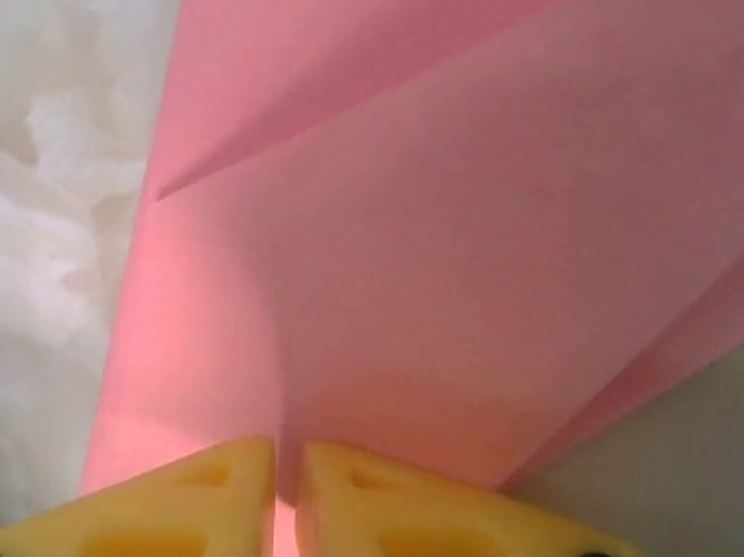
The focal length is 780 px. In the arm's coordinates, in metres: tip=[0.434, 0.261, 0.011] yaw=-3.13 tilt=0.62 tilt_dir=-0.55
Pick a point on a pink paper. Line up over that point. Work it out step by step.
Pink paper: at (548, 93)
Going straight down, the gripper lands at: (302, 467)
Offset right in the image ≈ 0.029 m
Offset up in the image ≈ 0.046 m
Image right, in the arm's axes = (cos(yaw), sin(yaw)) = (cos(-3.13), sin(-3.13)) = (-1.000, -0.012)
Image up, in the arm's axes = (-sin(yaw), cos(yaw)) = (0.012, -1.000)
Move = offset right * image right + offset up * image up = 0.029 * (-1.000, -0.012) + 0.046 * (0.012, -1.000) = (-0.028, -0.046) m
Target = tip + move = (0.434, 0.261) + (-0.028, -0.046) = (0.406, 0.215) m
Length of the move = sqrt((-0.028)^2 + (-0.046)^2) = 0.054 m
Lined up already (within 0.02 m)? 0.054 >= 0.02, so no
